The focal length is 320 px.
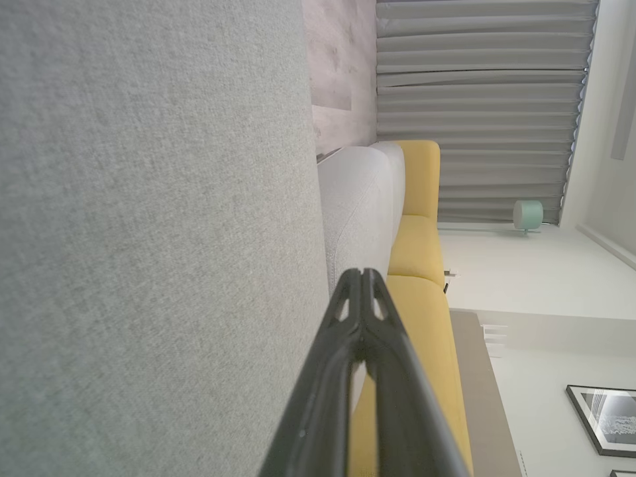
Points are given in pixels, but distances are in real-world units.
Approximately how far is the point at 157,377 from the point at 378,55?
3.747 meters

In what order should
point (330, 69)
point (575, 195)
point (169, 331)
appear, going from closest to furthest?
point (169, 331)
point (330, 69)
point (575, 195)

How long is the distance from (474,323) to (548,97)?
2.620 metres

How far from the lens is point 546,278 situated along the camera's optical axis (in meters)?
2.183

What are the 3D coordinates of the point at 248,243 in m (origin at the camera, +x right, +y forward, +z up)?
(-0.046, 0.226, -0.003)

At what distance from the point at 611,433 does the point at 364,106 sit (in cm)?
266.5

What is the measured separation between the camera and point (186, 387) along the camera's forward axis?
0.170m

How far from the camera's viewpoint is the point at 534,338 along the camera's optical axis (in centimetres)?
182.6

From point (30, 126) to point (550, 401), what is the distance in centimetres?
209.7

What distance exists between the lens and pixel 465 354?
4.985 feet

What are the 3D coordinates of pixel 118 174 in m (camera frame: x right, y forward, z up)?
(-0.077, 0.135, 0.025)

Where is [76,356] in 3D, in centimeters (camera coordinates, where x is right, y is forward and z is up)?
(-8.5, 12.0, -4.2)

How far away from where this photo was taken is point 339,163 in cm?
112.0

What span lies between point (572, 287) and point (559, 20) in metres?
2.498

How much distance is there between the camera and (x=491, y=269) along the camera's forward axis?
7.808 feet

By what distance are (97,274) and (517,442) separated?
1.801 metres

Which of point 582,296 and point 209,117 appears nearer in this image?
point 209,117

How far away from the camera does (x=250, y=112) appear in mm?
229

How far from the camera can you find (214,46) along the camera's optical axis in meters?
0.194

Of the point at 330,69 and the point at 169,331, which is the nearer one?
the point at 169,331

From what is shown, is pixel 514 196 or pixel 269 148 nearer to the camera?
pixel 269 148

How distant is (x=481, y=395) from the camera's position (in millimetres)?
1272

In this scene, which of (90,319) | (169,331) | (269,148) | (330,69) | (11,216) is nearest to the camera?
(11,216)
